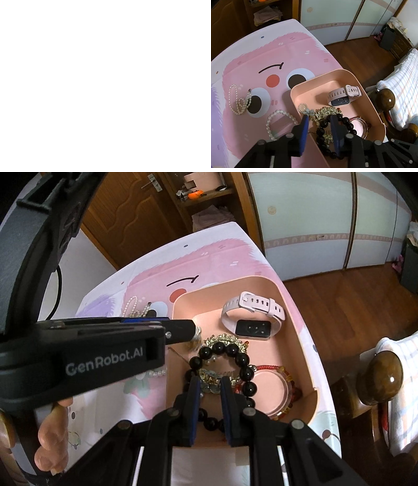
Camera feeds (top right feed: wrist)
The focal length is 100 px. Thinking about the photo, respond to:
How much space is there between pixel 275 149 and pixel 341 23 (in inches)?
48.92

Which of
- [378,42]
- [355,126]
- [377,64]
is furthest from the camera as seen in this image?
[378,42]

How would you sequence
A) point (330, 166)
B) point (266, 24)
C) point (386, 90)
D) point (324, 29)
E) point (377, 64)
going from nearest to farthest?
point (330, 166) < point (386, 90) < point (266, 24) < point (324, 29) < point (377, 64)

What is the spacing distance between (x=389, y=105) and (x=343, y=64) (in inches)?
34.32

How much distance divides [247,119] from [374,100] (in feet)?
1.650

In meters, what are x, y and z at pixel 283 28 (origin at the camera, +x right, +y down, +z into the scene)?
(-0.118, -0.217, 0.307)

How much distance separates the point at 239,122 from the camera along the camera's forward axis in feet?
0.504

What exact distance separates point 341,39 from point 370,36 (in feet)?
3.043

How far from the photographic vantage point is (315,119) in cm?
17.3

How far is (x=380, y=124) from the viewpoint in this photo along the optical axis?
0.472 ft

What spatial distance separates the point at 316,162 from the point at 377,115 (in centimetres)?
15.2

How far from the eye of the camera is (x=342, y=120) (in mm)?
162

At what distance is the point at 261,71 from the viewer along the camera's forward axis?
21.6cm

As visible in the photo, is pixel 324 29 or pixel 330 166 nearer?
pixel 330 166

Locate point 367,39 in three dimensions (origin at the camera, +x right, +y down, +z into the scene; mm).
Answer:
(1023, -912, 1521)

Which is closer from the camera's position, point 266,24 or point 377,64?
point 266,24

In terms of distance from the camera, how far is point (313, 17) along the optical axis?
0.727 metres

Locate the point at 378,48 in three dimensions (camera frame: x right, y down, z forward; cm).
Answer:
(122.5, -72.0, 145.4)

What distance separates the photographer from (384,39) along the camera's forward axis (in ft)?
4.379

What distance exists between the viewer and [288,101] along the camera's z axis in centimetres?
19.0

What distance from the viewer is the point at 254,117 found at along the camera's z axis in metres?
0.165

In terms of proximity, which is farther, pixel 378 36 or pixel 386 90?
pixel 378 36

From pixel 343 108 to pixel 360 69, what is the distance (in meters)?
1.113
